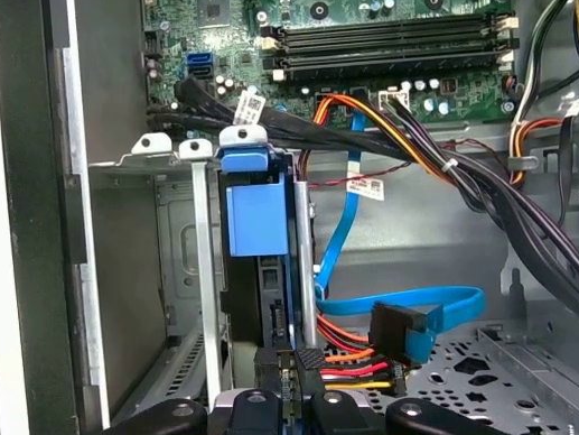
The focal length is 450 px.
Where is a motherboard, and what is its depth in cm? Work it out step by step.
Pixel: (287, 12)
Edge pixels: (143, 22), (515, 22)
Size in pixels = 515 - 143 = 372 px
Real size: about 23.9 cm
Depth = focal length * real size / size in pixels = 450 * 23.9 / 372 = 28.9 cm
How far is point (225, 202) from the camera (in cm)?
16.4
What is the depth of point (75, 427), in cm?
15.4
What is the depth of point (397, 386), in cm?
17.4
